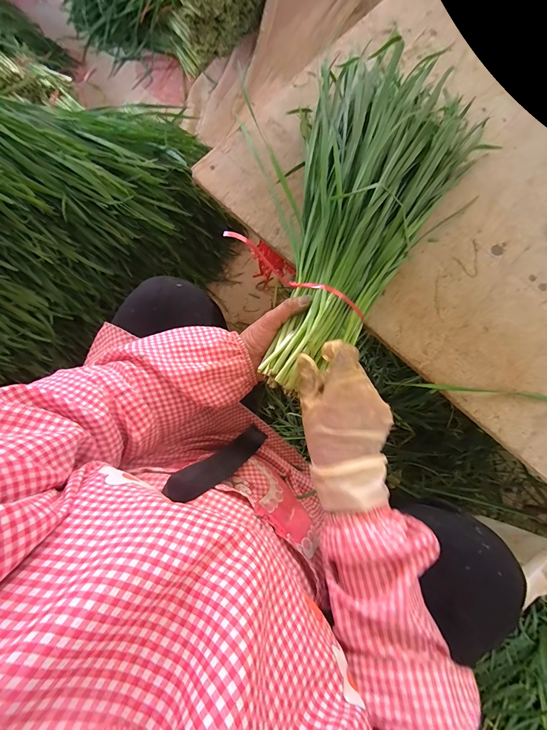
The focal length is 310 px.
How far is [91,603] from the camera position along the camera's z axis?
0.454ft

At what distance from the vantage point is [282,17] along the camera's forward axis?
935mm

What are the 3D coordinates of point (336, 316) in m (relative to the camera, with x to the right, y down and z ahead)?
(0.071, -0.054, 0.348)

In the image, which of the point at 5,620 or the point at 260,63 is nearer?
the point at 5,620

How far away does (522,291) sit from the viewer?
444mm

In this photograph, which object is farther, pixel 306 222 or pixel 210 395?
pixel 306 222

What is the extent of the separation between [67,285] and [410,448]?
0.695 meters

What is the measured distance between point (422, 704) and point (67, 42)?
5.282 ft

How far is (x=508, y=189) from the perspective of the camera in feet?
1.546

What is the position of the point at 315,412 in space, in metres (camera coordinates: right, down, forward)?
(0.037, 0.042, 0.276)

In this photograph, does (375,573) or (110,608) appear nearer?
(110,608)

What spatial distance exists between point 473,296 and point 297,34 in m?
1.136

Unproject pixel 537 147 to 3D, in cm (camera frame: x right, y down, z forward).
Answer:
(41.4, -34.0, 48.6)

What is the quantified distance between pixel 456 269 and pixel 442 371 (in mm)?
155

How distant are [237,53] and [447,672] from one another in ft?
4.476

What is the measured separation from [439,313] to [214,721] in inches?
17.97

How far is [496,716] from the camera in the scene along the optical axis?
1.590ft

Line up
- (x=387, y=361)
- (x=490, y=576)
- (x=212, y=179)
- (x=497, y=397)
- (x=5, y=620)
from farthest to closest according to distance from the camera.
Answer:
(x=387, y=361)
(x=212, y=179)
(x=497, y=397)
(x=490, y=576)
(x=5, y=620)

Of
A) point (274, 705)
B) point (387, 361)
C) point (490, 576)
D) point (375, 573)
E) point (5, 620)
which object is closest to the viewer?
point (5, 620)

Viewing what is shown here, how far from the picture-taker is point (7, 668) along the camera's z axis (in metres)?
0.116

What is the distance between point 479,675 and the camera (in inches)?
19.82

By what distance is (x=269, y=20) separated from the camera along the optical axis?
90.5cm

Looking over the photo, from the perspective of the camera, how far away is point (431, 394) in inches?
24.15
